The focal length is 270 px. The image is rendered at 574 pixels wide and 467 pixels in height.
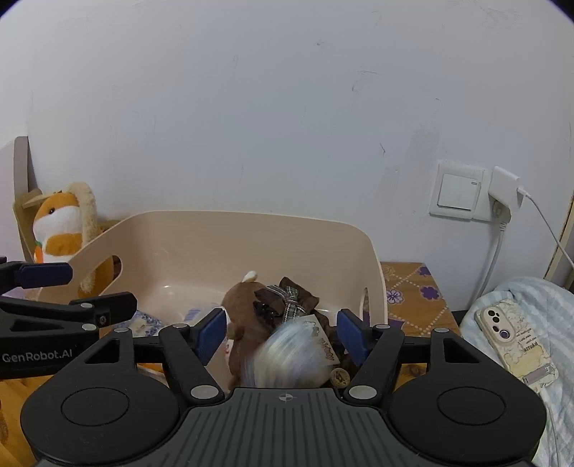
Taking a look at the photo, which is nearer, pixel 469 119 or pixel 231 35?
pixel 231 35

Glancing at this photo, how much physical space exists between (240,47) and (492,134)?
39.2 cm

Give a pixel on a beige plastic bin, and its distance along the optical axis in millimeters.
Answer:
(201, 237), 316 millimeters

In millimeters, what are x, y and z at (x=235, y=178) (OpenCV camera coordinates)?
(-73, -106, 374)

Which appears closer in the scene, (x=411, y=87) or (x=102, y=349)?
(x=102, y=349)

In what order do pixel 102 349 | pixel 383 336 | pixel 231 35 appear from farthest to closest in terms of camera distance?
1. pixel 231 35
2. pixel 383 336
3. pixel 102 349

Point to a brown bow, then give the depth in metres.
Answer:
(287, 302), 0.218 metres

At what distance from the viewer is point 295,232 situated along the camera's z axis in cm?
28.9

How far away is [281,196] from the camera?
0.383 m

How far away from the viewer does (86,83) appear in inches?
11.41

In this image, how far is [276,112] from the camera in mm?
323

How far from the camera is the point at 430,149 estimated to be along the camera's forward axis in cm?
32.5

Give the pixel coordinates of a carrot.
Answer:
(39,254)

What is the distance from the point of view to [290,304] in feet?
0.710

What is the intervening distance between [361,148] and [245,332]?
0.910 feet

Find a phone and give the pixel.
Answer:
(517, 345)

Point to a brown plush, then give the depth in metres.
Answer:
[244, 302], 0.239 metres

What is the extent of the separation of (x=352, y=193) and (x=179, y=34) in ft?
1.144

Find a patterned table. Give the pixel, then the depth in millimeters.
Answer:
(413,295), 348 millimeters

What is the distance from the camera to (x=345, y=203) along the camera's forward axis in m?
0.381

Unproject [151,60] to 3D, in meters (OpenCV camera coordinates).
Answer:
(-0.197, -0.280, 0.281)

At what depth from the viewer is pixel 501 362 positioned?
0.235m

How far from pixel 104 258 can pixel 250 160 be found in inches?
9.18
